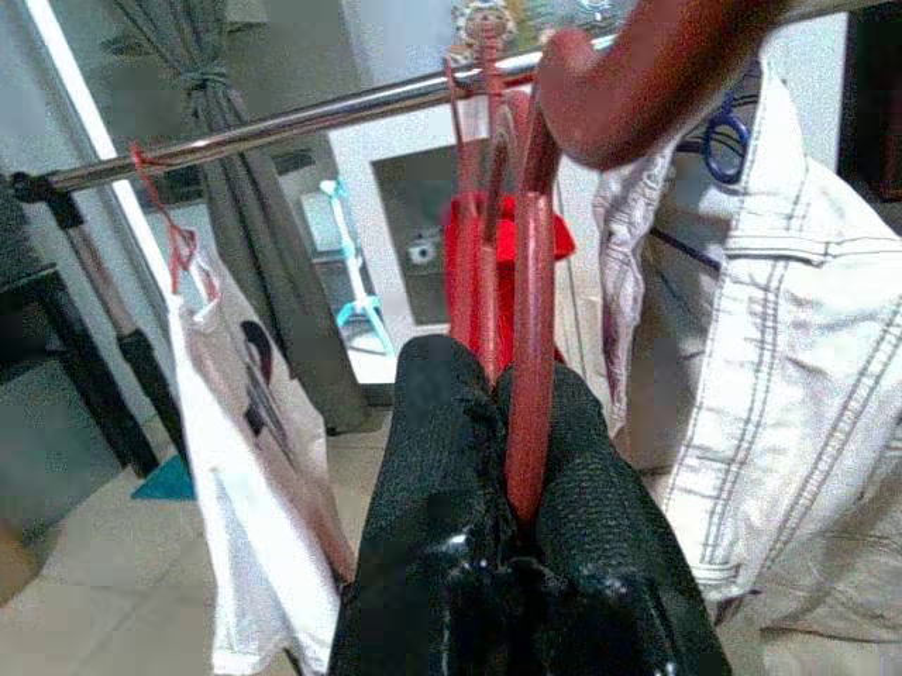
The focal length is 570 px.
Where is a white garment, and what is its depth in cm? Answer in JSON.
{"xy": [251, 423], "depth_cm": 46.1}
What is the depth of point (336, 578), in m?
0.464
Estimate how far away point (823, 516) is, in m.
0.299
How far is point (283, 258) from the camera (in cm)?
135.4
